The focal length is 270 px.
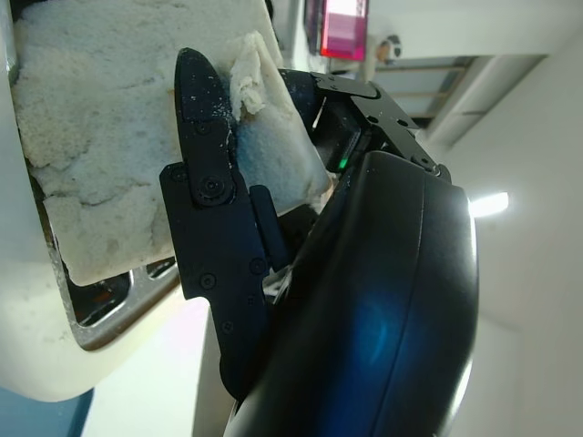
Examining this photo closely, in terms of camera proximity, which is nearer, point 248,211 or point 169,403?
point 248,211

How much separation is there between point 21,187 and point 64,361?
0.068m

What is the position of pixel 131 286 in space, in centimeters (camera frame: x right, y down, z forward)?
(-7.9, 3.8, 14.3)

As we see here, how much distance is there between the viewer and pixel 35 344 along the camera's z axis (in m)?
0.094

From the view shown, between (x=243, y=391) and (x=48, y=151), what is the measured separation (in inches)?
3.89

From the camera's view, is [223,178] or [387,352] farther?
[223,178]

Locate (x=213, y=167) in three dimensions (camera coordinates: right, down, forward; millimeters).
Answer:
(-19, -13, 78)

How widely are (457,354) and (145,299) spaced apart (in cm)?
14.6

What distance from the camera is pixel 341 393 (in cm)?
5.3

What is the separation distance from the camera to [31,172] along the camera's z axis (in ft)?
0.302

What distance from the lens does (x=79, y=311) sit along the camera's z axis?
0.117 m

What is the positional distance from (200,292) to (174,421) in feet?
1.817

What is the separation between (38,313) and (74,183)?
0.155 ft

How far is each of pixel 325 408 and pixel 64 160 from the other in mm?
109

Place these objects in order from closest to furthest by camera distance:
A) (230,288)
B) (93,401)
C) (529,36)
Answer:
1. (230,288)
2. (93,401)
3. (529,36)

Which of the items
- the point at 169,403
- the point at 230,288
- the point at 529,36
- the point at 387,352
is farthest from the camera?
the point at 529,36

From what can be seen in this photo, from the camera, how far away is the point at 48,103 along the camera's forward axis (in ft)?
0.300

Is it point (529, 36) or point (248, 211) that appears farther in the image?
point (529, 36)

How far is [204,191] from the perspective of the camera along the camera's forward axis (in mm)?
76

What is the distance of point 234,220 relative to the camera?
7.7 cm

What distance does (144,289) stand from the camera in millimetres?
149

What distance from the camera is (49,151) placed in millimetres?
92

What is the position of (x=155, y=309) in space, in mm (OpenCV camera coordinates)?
(-70, 54, 152)
